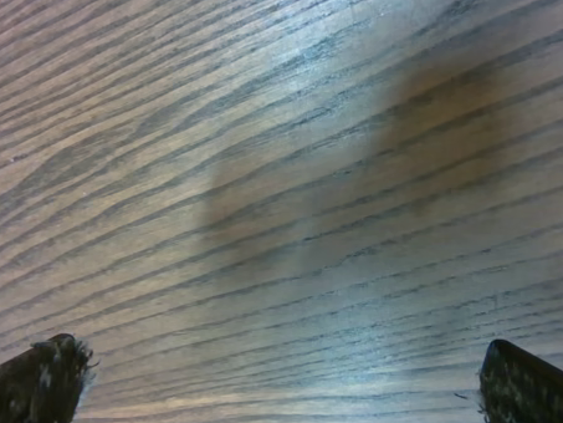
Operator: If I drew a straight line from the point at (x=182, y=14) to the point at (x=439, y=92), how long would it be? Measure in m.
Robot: 0.084 meters
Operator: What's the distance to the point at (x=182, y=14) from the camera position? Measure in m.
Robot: 0.128 meters
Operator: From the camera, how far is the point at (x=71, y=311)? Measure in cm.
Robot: 18.3 centimeters
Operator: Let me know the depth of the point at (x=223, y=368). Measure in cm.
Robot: 17.2 centimeters
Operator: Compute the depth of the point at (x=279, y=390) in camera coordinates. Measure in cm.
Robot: 16.8 centimeters
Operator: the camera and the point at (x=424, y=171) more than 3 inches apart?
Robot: yes
